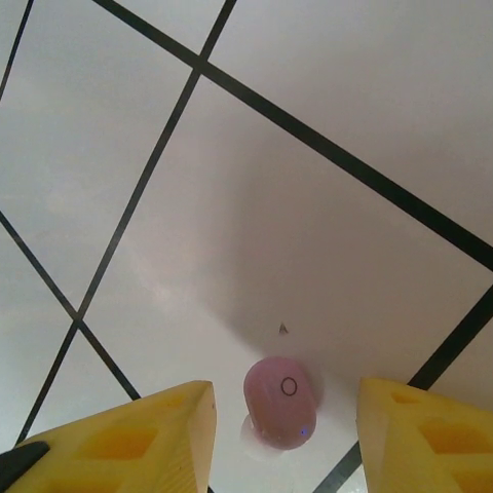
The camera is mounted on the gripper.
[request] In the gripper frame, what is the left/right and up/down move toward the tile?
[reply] 0.021 m right / 0.051 m up
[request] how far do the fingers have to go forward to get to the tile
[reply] Around 0.024 m
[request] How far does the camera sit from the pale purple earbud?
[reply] Around 0.092 m
